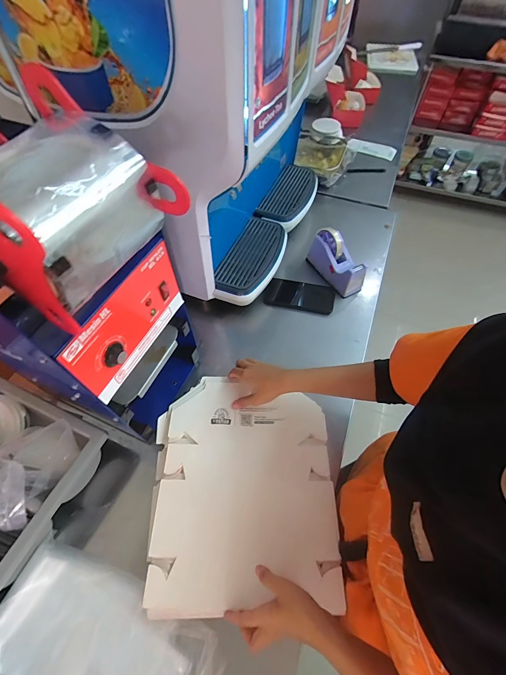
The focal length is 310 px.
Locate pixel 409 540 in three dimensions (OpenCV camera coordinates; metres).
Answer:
(0.137, 0.178, 0.272)

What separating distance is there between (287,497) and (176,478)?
0.193m

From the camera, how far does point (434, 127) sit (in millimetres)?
2109

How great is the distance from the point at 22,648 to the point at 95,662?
4.00 inches

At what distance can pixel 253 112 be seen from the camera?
1.269 feet

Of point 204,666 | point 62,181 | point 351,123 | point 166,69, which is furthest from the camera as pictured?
point 351,123

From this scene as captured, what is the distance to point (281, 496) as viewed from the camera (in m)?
0.531

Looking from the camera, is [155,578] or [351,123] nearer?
[155,578]

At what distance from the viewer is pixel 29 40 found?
1.252 feet

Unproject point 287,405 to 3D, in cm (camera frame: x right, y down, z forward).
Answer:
(6.7, 13.4, 60.9)

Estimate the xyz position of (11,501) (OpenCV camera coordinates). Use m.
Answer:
(-0.334, 0.227, 0.429)

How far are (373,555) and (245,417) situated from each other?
30.5 centimetres

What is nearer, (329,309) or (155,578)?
(155,578)

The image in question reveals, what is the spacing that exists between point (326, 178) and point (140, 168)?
2.874 ft

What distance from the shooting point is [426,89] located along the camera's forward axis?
1.958 meters

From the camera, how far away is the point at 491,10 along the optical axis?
1725 mm

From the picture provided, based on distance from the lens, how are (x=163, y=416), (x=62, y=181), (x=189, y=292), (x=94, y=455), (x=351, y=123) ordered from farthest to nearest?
(x=351, y=123) > (x=189, y=292) > (x=163, y=416) > (x=94, y=455) > (x=62, y=181)

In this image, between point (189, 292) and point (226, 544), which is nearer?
point (226, 544)

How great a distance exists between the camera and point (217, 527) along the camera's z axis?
50.3cm

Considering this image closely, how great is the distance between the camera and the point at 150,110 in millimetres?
392

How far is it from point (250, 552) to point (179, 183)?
0.523m

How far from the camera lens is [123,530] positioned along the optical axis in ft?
1.713

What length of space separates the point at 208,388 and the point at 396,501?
1.319 feet
